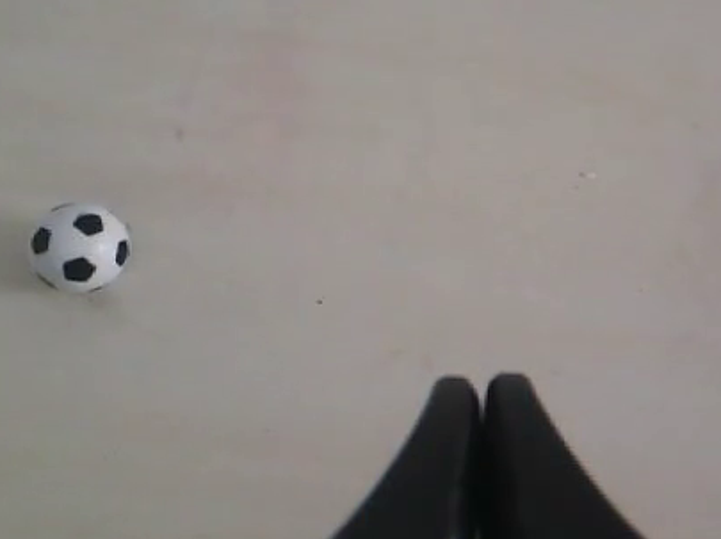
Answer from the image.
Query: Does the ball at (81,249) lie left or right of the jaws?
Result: Left.
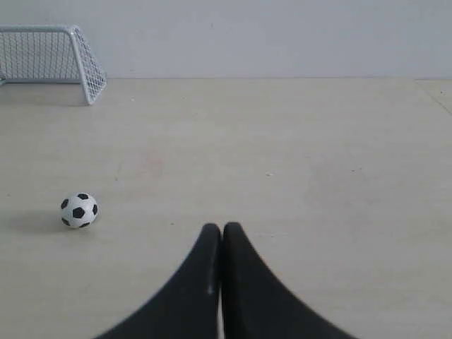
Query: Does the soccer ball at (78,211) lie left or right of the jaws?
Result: Left.
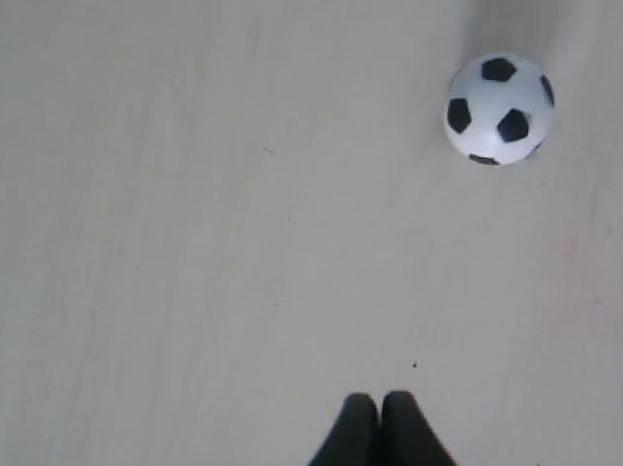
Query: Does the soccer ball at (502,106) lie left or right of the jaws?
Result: Right.
